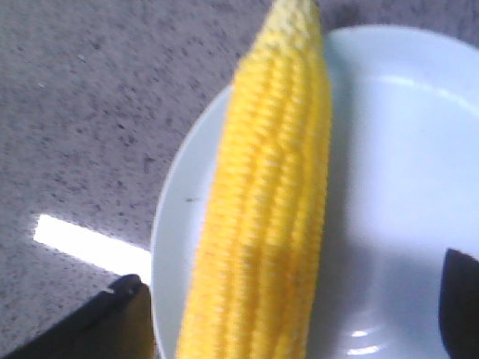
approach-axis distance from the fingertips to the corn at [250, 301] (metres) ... 0.040
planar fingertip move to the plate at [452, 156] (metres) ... 0.060 to the right and 0.016 up
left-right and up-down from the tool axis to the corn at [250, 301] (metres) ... 0.017 to the left and 0.028 down
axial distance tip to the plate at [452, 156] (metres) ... 0.073
